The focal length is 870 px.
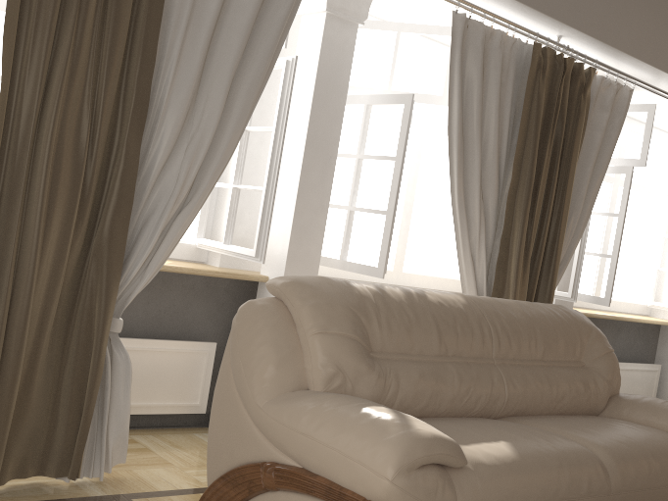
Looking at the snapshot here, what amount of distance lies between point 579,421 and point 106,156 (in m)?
2.09

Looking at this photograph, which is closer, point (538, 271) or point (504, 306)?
point (504, 306)

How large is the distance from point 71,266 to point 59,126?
49 cm

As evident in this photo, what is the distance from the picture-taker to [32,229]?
2.95m

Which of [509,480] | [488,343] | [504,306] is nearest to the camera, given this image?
[509,480]

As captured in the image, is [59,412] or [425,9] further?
[425,9]

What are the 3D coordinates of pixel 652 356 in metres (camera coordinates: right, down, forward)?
(2.60, 0.86, 6.94)

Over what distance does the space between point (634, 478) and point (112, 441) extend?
1932mm

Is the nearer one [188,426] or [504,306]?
[504,306]

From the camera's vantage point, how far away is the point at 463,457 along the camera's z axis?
2519mm

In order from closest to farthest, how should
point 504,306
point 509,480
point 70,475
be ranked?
point 509,480 < point 70,475 < point 504,306

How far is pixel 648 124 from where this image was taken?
5543 millimetres

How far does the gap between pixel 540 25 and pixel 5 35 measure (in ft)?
8.92

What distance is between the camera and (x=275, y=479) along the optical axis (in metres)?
2.68

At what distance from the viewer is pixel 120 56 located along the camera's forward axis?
3.10 m

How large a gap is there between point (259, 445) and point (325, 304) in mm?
520

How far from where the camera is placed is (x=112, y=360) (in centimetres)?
331

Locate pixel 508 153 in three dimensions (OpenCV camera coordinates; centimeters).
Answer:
(91, -51, 449)

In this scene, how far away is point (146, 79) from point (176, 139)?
0.89 feet

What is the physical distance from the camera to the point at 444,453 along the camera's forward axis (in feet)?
8.01

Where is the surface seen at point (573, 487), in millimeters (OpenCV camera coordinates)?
(788, 781, 2807)

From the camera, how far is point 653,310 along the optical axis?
703cm

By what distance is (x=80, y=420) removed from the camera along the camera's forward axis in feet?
10.4
